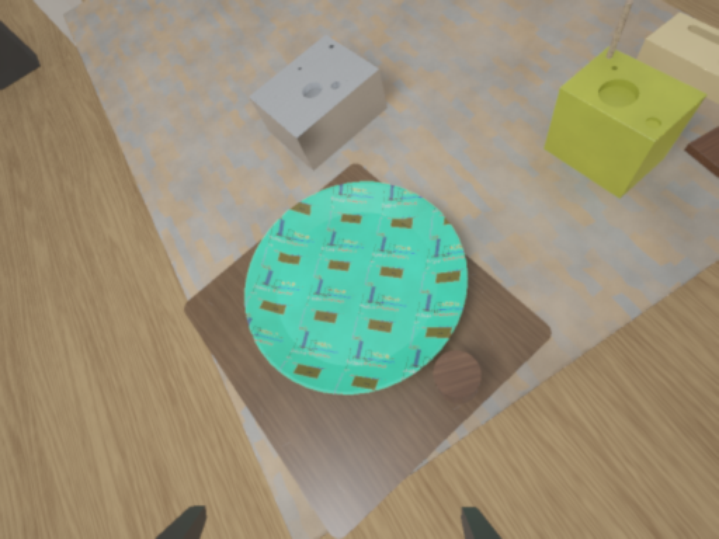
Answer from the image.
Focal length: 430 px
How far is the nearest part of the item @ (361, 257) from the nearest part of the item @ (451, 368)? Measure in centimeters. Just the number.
0.7

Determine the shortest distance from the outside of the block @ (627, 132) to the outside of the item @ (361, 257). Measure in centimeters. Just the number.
12.8

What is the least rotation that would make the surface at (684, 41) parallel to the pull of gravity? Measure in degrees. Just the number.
90

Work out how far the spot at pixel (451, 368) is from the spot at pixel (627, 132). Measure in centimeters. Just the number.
22.8

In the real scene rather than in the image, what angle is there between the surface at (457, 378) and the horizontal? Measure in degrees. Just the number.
0

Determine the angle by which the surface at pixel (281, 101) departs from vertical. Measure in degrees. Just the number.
90

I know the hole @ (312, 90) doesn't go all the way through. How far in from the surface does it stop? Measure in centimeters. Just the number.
0.8

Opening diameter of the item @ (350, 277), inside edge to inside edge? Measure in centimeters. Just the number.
20.2

